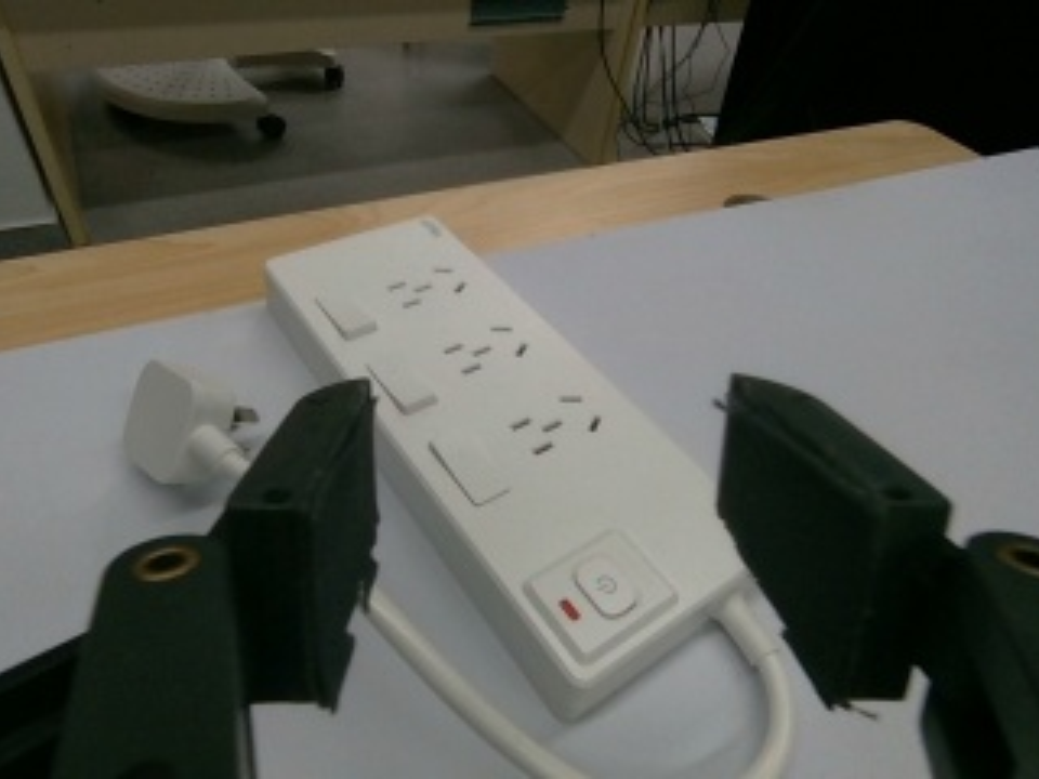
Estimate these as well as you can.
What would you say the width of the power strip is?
87 mm.
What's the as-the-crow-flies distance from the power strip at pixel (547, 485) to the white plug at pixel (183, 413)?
119 mm.
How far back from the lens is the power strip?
231 mm.
